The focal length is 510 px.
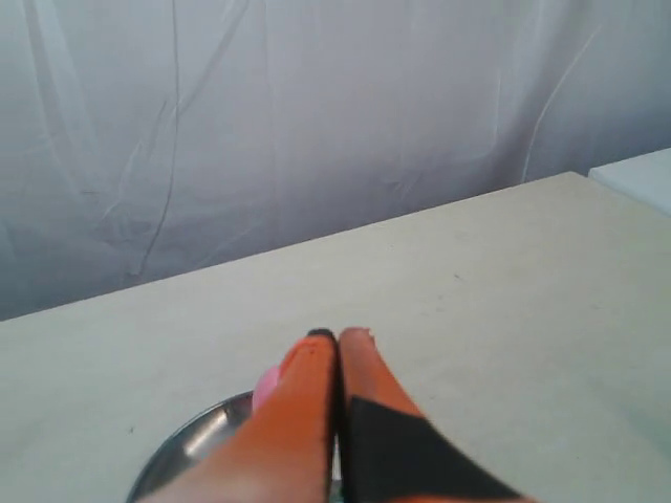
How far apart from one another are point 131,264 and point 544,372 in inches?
24.64

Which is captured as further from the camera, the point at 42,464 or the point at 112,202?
the point at 112,202

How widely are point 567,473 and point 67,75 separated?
2.362 feet

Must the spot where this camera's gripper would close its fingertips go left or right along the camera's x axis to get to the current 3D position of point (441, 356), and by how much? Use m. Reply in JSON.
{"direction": "right", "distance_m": 0.126}

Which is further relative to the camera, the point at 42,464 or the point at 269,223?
the point at 269,223

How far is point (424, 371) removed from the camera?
0.588 meters

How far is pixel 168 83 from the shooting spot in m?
0.718

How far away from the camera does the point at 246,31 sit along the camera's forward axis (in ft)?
2.390

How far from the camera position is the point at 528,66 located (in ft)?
3.233

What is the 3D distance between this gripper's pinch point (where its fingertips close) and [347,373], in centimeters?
2.6

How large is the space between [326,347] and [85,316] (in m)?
0.638

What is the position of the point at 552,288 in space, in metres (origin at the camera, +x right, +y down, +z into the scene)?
(0.306, 0.085, 0.728)

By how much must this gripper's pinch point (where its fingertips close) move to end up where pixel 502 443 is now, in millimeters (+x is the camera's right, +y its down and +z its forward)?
(164, 180, 392)

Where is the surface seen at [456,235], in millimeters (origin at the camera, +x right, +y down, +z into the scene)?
(201, 12, 845)

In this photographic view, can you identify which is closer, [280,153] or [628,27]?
[280,153]

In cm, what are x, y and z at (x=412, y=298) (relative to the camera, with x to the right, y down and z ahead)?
(10.7, 9.5, 70.1)

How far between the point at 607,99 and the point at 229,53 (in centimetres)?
84.2

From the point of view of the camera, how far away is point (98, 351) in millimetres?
605

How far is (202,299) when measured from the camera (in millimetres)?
689

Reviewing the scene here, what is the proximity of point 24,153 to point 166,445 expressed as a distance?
1.453 feet

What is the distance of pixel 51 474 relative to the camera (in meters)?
0.473

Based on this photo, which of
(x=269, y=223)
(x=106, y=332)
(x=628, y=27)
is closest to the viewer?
(x=106, y=332)

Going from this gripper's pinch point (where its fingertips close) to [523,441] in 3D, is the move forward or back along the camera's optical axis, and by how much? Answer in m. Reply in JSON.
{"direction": "forward", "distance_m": 0.395}

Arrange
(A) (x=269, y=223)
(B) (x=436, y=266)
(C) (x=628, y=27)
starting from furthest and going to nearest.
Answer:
(C) (x=628, y=27), (A) (x=269, y=223), (B) (x=436, y=266)

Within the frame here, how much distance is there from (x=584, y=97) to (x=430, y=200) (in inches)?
15.66

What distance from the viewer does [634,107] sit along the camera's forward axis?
1.187 metres

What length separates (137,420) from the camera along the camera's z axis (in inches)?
20.63
